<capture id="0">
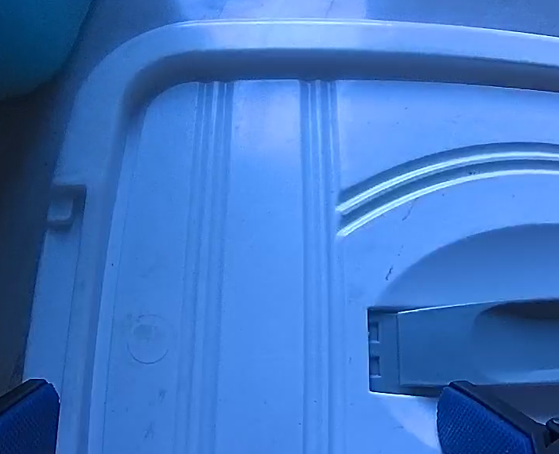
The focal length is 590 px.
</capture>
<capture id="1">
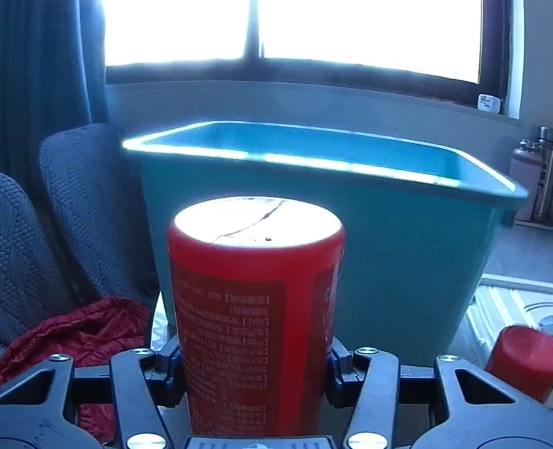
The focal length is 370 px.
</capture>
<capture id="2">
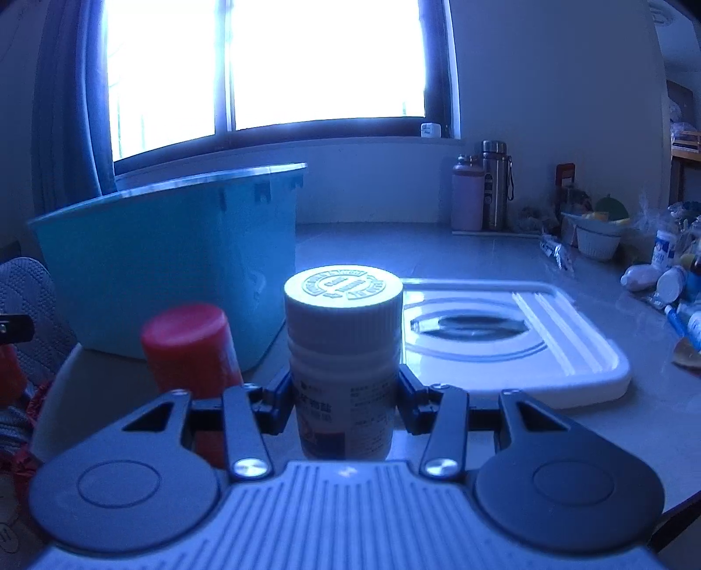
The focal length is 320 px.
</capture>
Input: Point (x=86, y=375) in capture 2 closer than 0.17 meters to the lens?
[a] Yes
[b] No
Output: b
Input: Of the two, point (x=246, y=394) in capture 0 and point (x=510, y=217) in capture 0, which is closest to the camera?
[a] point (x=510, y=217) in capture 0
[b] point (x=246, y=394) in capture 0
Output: b
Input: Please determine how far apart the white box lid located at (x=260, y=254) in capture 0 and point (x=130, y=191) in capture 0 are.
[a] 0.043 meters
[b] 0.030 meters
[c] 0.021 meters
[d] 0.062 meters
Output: a
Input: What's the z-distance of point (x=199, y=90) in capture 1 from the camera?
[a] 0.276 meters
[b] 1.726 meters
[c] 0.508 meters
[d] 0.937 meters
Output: d
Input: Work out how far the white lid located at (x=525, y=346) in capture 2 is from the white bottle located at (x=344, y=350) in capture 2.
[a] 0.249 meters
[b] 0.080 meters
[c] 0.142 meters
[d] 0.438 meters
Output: a
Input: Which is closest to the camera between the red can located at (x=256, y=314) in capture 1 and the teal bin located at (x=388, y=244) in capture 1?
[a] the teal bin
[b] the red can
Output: b
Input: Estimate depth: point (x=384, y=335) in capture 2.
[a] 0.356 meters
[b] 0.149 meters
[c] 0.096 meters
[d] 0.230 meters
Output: c
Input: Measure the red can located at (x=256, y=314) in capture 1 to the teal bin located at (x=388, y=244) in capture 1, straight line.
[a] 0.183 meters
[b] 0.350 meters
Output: a
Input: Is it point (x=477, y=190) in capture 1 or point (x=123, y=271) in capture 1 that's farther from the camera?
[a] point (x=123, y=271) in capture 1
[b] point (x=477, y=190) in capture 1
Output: a
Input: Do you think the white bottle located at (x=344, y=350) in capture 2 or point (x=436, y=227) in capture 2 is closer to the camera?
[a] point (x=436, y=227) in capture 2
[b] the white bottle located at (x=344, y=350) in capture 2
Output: b
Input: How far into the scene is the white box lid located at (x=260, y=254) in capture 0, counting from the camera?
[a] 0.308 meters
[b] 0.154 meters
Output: b
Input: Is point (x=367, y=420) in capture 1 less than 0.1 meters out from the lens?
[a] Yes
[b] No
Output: a
